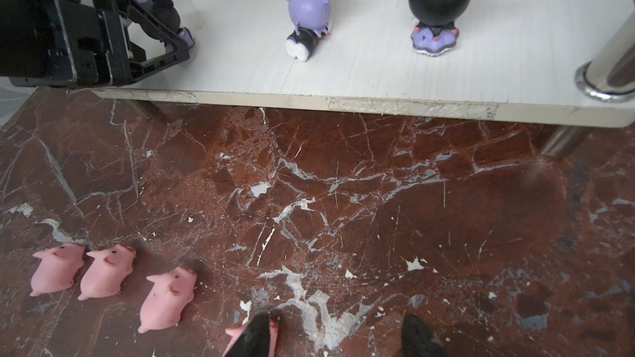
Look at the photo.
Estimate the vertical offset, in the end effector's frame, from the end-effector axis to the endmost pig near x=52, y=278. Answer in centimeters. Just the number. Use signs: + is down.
10.1
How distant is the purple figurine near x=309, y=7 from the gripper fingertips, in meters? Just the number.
0.206
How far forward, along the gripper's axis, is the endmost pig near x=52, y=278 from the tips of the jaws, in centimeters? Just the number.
11.6
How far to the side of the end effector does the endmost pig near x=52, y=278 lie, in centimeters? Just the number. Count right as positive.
-27.3
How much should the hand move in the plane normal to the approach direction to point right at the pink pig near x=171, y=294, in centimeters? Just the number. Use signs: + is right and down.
-12.9, 7.7
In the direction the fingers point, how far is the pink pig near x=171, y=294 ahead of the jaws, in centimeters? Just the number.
7.9
